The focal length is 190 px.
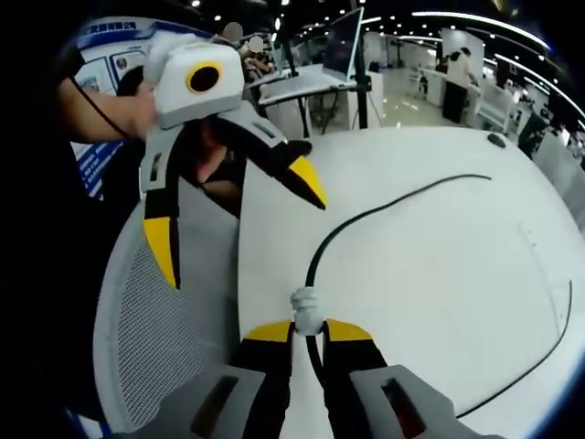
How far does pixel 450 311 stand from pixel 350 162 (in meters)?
0.353

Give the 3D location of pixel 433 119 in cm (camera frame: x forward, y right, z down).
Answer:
(218.1, 210.6, -171.6)

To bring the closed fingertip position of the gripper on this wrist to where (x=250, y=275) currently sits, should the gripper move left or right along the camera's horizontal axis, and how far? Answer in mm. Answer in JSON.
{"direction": "left", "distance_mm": 79}

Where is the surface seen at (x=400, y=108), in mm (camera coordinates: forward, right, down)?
(2499, 1682, -2009)

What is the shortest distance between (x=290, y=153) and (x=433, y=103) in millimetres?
4167

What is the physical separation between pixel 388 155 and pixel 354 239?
262mm

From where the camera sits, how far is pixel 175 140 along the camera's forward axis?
0.116 meters

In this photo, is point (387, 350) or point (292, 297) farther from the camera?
point (387, 350)

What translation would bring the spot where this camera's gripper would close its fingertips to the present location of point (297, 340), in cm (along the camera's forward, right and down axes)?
(8.2, -0.8, 7.7)

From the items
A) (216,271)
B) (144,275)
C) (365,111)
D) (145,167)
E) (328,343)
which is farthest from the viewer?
(365,111)

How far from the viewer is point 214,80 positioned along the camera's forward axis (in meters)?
0.101

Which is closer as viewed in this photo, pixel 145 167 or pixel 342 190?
pixel 145 167

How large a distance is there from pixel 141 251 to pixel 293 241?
0.226 m

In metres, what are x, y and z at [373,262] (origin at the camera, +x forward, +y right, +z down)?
(0.257, 0.102, 0.049)

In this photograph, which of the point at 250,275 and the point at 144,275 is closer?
the point at 144,275

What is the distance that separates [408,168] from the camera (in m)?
0.369

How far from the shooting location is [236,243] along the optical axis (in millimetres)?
331

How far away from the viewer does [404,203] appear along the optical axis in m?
0.312

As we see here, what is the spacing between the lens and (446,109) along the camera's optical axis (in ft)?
6.873

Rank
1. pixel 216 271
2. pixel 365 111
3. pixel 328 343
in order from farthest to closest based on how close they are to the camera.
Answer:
pixel 365 111 > pixel 216 271 > pixel 328 343

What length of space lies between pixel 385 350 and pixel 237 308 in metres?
0.217

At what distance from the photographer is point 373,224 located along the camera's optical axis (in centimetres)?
29.6

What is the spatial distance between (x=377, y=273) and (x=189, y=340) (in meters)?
0.268

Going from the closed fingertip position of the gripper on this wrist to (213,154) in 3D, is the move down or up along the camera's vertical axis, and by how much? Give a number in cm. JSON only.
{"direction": "up", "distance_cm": 13.3}

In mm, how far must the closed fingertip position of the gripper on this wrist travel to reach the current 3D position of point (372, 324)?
128

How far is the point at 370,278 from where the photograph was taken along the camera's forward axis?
0.796ft

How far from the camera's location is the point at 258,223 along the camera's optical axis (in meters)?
0.338
